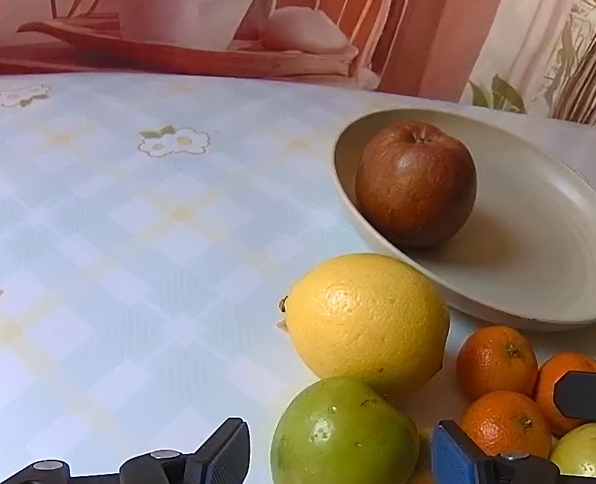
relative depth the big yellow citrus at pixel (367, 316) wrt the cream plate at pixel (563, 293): -3.8 inches
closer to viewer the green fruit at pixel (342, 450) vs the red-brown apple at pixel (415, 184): the green fruit
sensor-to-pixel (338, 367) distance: 7.2 inches
